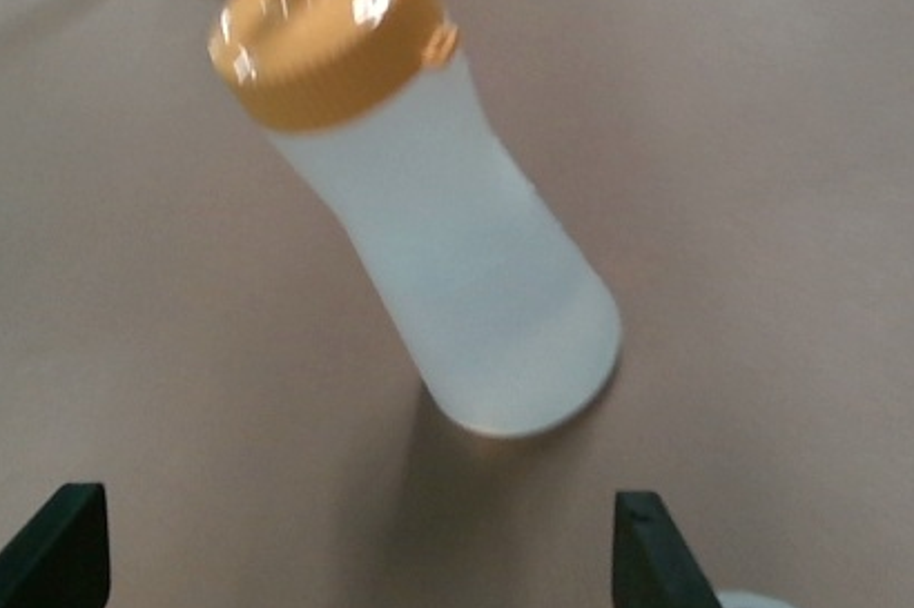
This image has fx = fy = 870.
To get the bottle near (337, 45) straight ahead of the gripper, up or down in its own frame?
up
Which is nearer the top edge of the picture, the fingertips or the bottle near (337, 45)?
the bottle near (337, 45)
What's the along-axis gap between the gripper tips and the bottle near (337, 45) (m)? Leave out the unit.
0.023
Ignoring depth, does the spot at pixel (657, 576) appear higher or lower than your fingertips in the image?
lower
